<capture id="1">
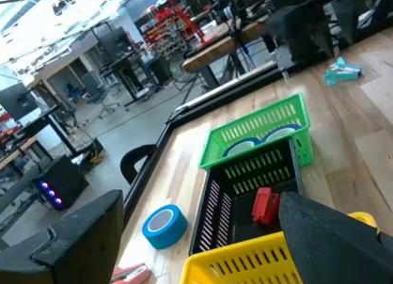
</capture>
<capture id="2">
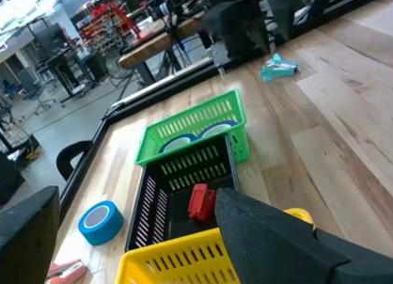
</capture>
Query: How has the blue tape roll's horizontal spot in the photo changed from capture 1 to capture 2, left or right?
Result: Left.
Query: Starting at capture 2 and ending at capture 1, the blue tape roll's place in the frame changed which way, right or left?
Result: Right.
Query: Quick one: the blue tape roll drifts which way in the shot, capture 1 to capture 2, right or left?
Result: Left.
